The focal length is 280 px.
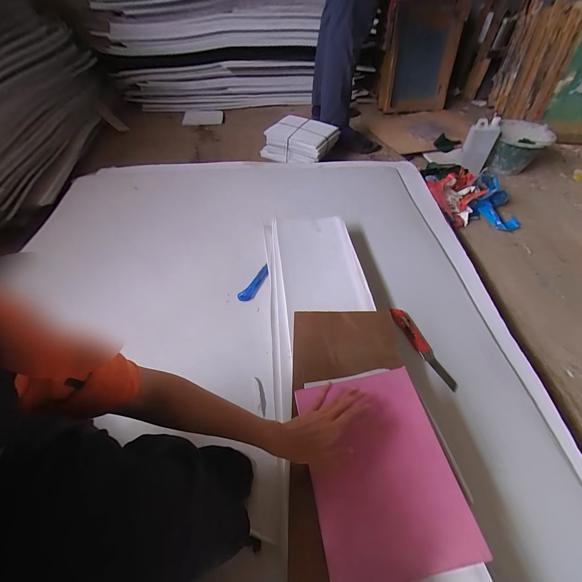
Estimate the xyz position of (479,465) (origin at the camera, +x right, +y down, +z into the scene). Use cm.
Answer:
(34.7, 32.1, 50.6)

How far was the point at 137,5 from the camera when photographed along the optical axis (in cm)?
146.5

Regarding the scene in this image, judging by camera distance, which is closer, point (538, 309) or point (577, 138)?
point (538, 309)

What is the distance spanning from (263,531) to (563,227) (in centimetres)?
134.4

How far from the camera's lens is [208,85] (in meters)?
1.688

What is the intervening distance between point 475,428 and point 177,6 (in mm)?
2185

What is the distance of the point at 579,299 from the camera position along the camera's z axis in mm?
820

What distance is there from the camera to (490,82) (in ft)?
5.814

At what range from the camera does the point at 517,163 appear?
1.198 metres

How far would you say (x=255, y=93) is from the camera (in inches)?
68.28

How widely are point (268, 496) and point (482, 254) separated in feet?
3.164

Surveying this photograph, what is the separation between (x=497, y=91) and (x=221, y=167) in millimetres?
1788

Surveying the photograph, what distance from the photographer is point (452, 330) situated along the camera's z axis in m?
0.741

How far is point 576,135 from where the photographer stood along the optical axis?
4.575 feet

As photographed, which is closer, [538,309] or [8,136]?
[538,309]

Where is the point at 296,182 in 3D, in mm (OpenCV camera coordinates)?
(25, -467, 1184)

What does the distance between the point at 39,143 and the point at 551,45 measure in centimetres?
248.4

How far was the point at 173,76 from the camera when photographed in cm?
159.3

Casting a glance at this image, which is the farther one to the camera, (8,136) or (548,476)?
(8,136)

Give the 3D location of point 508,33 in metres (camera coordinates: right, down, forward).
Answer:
(1.272, -1.506, 1.611)

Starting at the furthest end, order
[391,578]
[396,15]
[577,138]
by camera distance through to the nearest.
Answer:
[396,15]
[577,138]
[391,578]

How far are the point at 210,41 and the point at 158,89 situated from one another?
405 millimetres

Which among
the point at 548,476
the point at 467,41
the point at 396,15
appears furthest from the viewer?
the point at 467,41
